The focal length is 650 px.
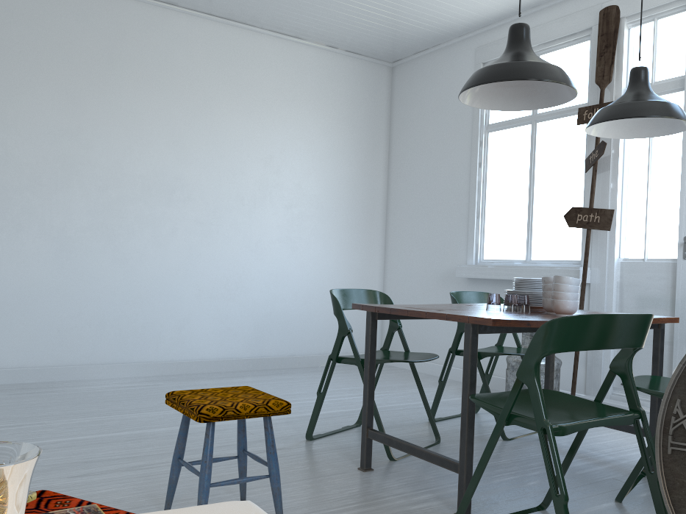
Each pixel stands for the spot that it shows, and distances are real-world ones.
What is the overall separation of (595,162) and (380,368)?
2551 mm

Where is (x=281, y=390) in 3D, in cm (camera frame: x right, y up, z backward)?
(-56, -121, -591)

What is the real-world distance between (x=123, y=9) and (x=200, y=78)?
3.06 ft

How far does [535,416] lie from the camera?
8.04 feet

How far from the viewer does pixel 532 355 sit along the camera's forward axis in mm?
2471

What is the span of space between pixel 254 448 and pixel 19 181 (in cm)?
344

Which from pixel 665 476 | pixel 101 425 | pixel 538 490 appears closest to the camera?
pixel 665 476

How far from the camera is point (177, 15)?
6.54 m

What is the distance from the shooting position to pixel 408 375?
7086 millimetres

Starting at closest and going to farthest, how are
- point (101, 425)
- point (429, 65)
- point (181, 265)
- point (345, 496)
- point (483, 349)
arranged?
point (345, 496)
point (101, 425)
point (483, 349)
point (181, 265)
point (429, 65)

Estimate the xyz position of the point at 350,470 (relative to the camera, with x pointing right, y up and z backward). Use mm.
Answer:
(41, -1191, -3612)

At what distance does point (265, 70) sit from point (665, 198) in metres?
4.19

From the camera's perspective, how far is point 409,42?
7.31 meters

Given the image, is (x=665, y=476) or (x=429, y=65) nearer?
(x=665, y=476)

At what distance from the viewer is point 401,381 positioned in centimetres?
668

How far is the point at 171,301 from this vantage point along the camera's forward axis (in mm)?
6512

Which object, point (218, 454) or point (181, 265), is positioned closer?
point (218, 454)

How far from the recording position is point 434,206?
7.32 m

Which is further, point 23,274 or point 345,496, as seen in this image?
point 23,274

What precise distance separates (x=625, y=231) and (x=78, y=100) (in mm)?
4969

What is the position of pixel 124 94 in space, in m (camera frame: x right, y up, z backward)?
(-2.09, 1.55, -6.25)

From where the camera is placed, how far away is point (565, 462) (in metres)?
3.04

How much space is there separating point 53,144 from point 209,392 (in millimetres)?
4014
